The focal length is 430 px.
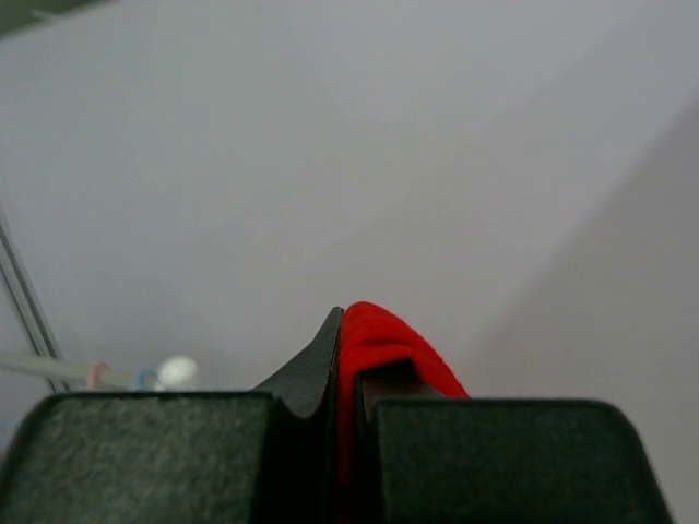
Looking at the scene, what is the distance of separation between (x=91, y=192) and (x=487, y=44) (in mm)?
608

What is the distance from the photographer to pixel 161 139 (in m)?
0.603

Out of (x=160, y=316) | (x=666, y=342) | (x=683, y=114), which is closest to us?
(x=683, y=114)

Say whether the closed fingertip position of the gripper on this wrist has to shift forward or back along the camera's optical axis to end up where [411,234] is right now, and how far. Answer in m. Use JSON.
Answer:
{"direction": "forward", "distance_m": 0.391}

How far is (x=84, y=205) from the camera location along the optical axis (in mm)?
677

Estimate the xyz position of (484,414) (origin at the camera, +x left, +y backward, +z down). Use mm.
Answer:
(-10, -34, 12)

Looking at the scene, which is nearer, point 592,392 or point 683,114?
point 683,114

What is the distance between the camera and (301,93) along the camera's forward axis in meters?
0.531

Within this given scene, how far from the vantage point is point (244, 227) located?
1.987ft

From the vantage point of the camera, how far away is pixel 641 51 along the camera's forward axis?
0.429 meters

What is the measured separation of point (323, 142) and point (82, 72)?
37.9 centimetres

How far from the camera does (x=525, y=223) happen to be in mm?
502

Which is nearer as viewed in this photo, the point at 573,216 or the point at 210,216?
the point at 573,216

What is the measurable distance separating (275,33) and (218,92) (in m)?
0.107

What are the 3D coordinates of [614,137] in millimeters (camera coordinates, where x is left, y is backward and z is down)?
(-279, -454, -138)

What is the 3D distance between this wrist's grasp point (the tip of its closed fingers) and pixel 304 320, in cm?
48.2

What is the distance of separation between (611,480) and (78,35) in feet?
2.530

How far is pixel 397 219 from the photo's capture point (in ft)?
1.774

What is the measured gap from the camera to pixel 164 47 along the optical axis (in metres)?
0.563

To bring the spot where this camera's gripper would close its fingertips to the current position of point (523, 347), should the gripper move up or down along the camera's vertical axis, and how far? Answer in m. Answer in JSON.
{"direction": "down", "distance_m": 0.088}

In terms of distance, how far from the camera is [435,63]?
48.2 centimetres

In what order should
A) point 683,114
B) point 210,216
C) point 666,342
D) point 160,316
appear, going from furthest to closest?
point 160,316 > point 210,216 > point 666,342 > point 683,114

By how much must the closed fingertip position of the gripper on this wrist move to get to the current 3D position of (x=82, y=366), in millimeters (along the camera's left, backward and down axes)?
(259, -255, 80)

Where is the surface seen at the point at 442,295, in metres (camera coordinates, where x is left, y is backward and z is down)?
(-0.114, -0.553, 0.039)

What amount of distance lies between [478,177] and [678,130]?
8.00 inches

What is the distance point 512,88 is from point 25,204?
2.542ft

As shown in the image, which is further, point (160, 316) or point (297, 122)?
point (160, 316)
